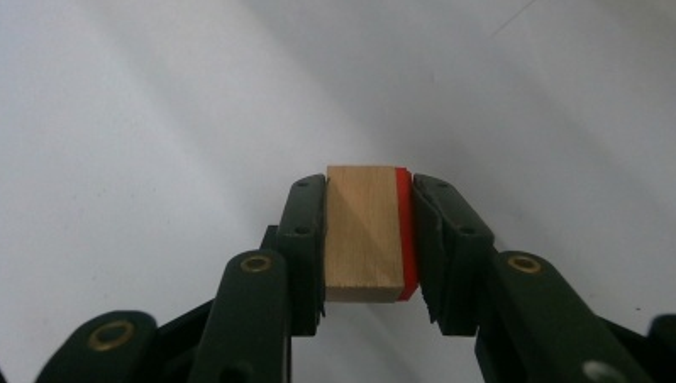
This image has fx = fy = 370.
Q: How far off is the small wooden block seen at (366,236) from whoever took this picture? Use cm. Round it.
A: 8 centimetres
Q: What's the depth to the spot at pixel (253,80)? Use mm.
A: 143 millimetres
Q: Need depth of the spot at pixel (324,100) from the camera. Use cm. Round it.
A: 14 centimetres
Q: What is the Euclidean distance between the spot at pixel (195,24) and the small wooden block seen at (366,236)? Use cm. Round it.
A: 12 centimetres
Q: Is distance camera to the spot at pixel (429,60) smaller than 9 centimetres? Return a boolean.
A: False
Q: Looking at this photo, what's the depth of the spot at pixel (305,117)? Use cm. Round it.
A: 14 centimetres
